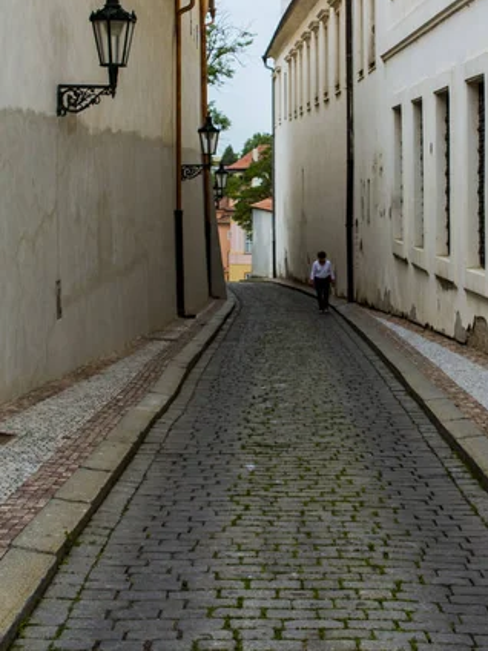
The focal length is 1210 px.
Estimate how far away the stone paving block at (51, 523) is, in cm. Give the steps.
Edges: (13, 545), (89, 505)
Physical span ≈ 40.1 cm
Span in pixels = sqrt((89 - 13)^2 + (545 - 505)^2) = 86 px
Distance from the camera = focal length * physical span / span in pixels = 1210 * 40.1 / 86 = 564.2 cm
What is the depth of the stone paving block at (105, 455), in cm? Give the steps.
Edges: (83, 465), (133, 444)
Physical span ≈ 32.5 cm
Span in pixels = sqrt((133 - 83)^2 + (465 - 444)^2) = 54 px
Distance from the camera = focal length * physical span / span in pixels = 1210 * 32.5 / 54 = 728.2 cm
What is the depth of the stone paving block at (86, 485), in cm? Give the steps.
Edges: (56, 496), (110, 475)
Physical span ≈ 31.0 cm
Span in pixels = sqrt((110 - 56)^2 + (496 - 475)^2) = 58 px
Distance from the camera = focal length * physical span / span in pixels = 1210 * 31.0 / 58 = 646.7 cm
